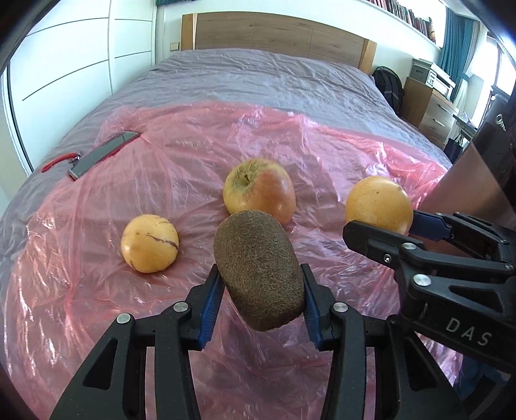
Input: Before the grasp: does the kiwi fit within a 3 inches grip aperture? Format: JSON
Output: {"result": true}
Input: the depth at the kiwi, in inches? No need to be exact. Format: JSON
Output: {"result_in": 4}
